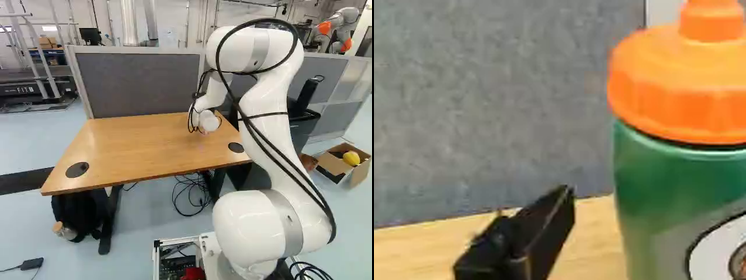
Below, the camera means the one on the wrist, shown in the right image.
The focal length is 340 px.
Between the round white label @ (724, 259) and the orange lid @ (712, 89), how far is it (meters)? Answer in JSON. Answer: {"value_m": 0.066}
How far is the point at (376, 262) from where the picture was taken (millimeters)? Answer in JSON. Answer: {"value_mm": 327}
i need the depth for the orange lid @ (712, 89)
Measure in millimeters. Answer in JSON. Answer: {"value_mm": 82}
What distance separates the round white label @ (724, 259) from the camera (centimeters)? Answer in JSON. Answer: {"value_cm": 11.0}
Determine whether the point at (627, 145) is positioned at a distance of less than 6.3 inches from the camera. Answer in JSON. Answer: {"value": true}
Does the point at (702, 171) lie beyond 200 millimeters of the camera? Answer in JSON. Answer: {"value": false}
